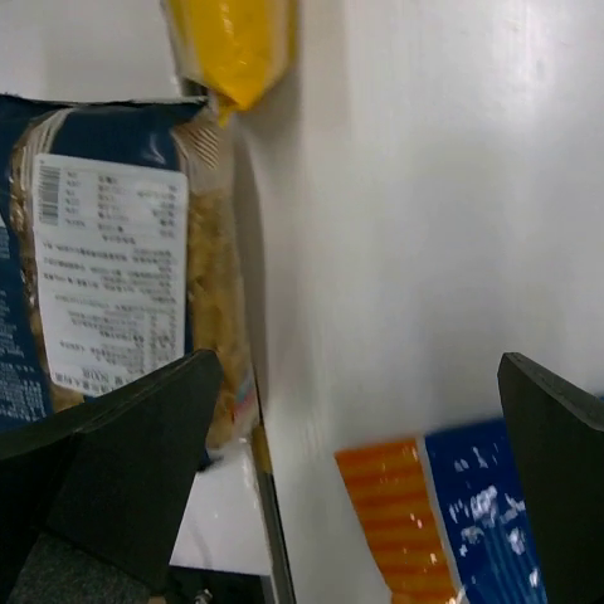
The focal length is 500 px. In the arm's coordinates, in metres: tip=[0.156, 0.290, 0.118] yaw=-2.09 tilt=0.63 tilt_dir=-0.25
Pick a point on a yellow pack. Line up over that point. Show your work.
Yellow pack: at (232, 43)
Going straight down, the gripper lands at: (406, 282)
Error right in the image: about -0.060 m
Error up in the image: about 0.101 m
Image right, in the arm's axes = (cos(yaw), sin(yaw)) = (cos(-2.09), sin(-2.09)) = (-0.496, -0.868)
Image up, in the arm's axes = (-sin(yaw), cos(yaw)) = (0.868, -0.496)
Move = error right * image right + error up * image up = -0.060 * (-0.496, -0.868) + 0.101 * (0.868, -0.496) = (0.117, 0.002) m
Target = tip + move = (0.156, 0.290) + (0.117, 0.002) = (0.273, 0.292) m
Distance to move = sqrt(0.117^2 + 0.002^2) = 0.117 m
Already lined up (within 0.02 m)? 0.117 >= 0.02, so no
